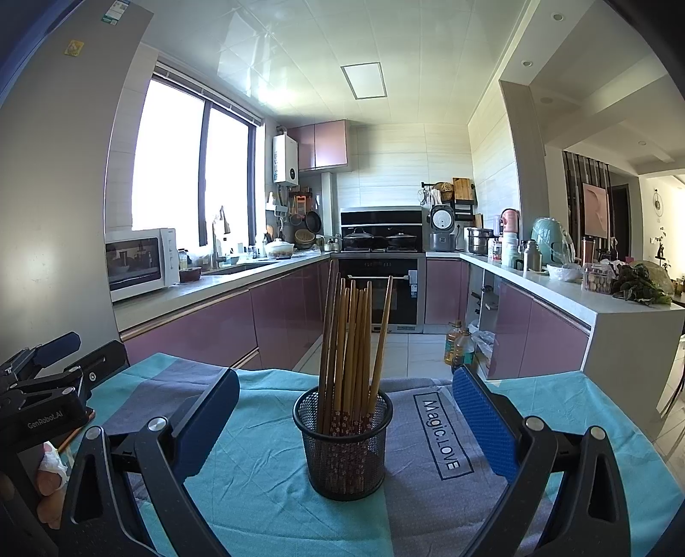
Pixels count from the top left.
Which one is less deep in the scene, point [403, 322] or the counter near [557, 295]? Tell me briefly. The counter near [557, 295] is closest.
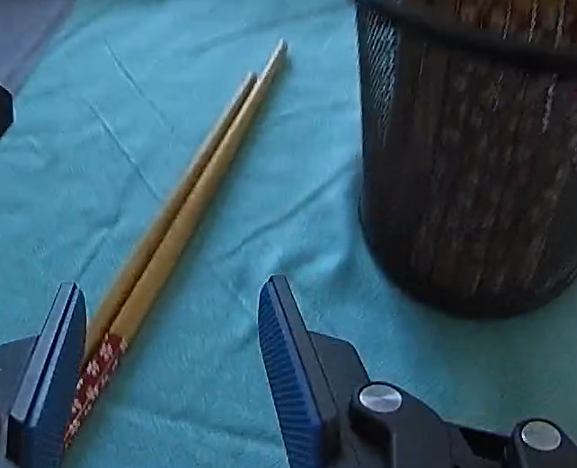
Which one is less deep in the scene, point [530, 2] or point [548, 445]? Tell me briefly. Point [548, 445] is closest.
